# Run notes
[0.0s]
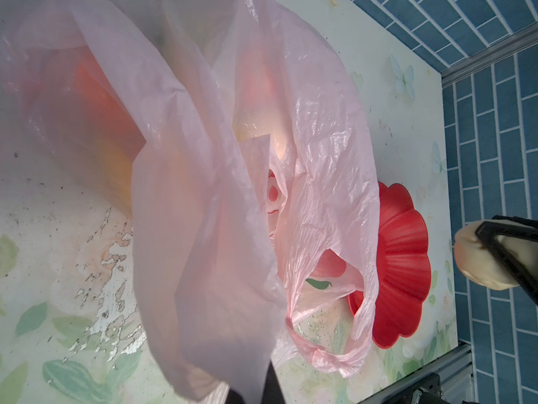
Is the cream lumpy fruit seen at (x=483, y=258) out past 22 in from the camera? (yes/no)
No.
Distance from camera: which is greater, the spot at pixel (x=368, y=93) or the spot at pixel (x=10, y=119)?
The spot at pixel (x=368, y=93).
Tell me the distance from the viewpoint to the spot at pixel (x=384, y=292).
17.3 in.
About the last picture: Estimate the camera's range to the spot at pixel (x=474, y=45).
27.0 in.
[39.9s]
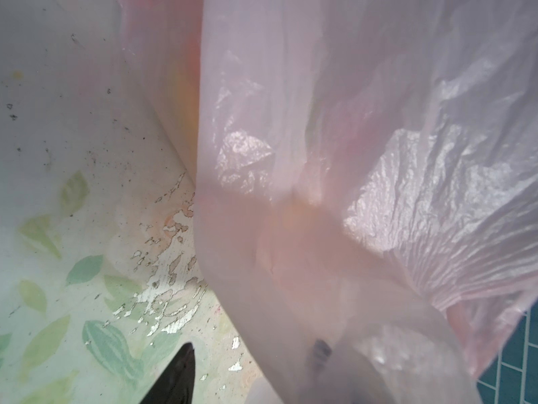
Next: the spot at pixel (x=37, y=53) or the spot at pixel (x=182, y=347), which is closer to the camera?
The spot at pixel (x=182, y=347).
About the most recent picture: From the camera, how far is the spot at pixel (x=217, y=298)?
8.4 in.
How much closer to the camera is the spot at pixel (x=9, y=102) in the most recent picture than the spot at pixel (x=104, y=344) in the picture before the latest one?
2.0 in.
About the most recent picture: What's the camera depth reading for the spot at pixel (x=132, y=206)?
7.2 in.
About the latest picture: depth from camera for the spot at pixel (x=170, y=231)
7.8 in.
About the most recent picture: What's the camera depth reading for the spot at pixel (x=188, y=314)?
8.0 in.
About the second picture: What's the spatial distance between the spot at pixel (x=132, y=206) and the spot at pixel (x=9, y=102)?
3.8 in.
